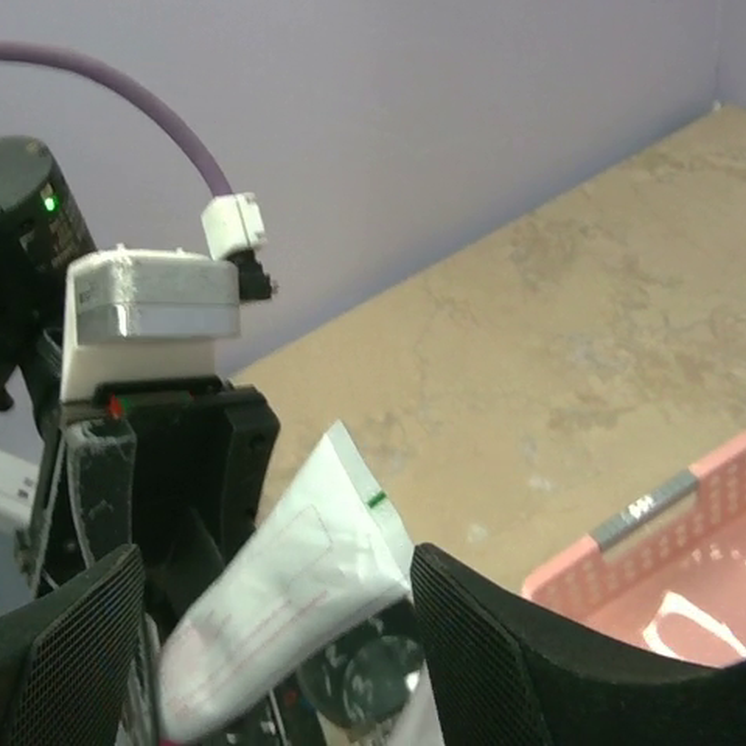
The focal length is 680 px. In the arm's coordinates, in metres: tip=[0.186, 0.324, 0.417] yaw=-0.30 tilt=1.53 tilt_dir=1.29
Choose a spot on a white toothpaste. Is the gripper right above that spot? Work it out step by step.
White toothpaste: pixel (316, 574)
Spot straight below the gripper: (348, 637)
Offset right in the picture ≈ -0.006 m
Offset up in the picture ≈ 0.016 m
Picture right, in the arm's axes = (cos(yaw), sin(yaw)) = (cos(-0.30), sin(-0.30)) = (0.955, -0.296)
Picture up, in the arm's axes = (-sin(yaw), cos(yaw)) = (0.296, 0.955)
Move = offset right * picture right + offset up * picture up = -0.006 * (0.955, -0.296) + 0.016 * (0.296, 0.955) = (-0.001, 0.017) m
Goal = tip + move = (0.186, 0.324) + (-0.001, 0.017) = (0.185, 0.341) m
Length of the move = sqrt((-0.001)^2 + 0.017^2) = 0.017 m
Lined up (within 0.02 m)? 0.017 < 0.02, so yes
